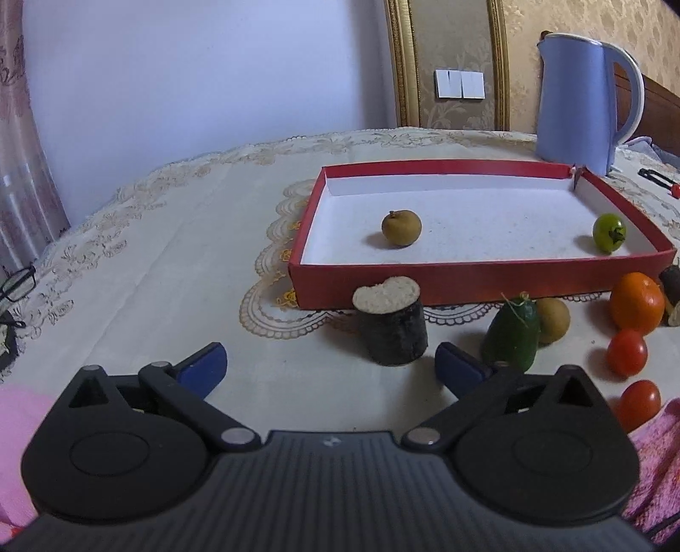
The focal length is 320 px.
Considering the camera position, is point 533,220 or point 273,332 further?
point 533,220

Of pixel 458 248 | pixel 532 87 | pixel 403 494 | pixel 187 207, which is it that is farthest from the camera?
pixel 532 87

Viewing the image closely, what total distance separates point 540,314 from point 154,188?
58.1cm

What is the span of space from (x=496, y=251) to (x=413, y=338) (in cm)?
12.2

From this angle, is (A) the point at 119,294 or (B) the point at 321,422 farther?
(A) the point at 119,294

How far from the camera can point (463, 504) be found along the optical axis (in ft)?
0.129

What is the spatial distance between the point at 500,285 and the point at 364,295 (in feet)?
0.280

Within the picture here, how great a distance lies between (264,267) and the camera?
0.239 meters

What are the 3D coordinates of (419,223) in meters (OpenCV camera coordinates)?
(0.065, -0.034, 0.229)

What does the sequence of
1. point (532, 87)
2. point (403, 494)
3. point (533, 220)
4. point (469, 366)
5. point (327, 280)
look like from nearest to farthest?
point (403, 494), point (469, 366), point (327, 280), point (533, 220), point (532, 87)

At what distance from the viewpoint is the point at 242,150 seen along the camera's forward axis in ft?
2.028

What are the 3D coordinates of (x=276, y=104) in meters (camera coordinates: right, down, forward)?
(-0.163, -0.482, 0.833)

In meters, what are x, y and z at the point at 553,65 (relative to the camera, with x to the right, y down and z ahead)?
(0.346, -0.319, 0.326)

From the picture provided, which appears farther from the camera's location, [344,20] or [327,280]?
[344,20]

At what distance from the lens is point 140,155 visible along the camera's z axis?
83.3 cm

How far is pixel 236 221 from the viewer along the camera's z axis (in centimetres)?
31.9

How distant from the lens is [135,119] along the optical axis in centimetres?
77.3

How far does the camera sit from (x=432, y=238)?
9.53 inches

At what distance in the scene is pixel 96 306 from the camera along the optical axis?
22.2 cm

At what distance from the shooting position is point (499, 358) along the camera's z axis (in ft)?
0.439

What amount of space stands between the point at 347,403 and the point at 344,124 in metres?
0.903

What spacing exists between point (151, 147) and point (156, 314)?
86.8cm

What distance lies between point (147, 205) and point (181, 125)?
545 mm
